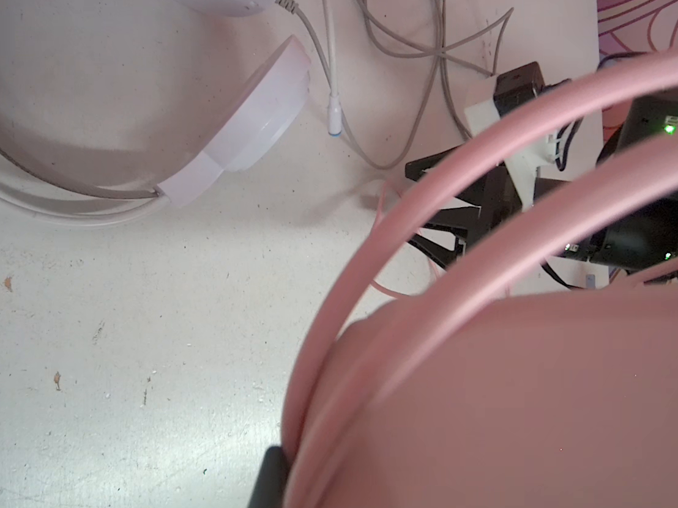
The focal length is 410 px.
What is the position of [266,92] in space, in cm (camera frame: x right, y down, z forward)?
(-4.2, -8.5, 22.5)

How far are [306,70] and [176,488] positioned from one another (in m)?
0.284

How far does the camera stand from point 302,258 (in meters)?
0.356

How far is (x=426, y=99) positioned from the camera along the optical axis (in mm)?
450

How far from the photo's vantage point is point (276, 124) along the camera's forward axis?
238 millimetres

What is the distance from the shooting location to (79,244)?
249 mm

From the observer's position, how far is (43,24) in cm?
23.4

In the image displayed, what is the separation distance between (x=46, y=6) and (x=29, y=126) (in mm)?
74

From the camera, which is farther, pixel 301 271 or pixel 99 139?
pixel 301 271

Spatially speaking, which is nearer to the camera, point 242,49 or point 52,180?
point 52,180

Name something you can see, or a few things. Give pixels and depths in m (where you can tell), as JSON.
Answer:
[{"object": "white headphones", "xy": [83, 69], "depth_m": 0.249}, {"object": "pink headband", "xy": [528, 419]}]

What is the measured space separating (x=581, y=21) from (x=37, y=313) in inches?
31.47

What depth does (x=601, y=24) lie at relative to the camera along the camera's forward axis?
76.4 centimetres

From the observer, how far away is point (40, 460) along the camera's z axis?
0.238 m

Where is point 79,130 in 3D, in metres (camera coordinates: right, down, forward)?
(-0.170, -0.076, 0.248)

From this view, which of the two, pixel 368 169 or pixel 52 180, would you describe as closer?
pixel 52 180

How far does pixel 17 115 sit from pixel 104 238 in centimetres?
8.6

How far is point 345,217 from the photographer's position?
0.386 meters
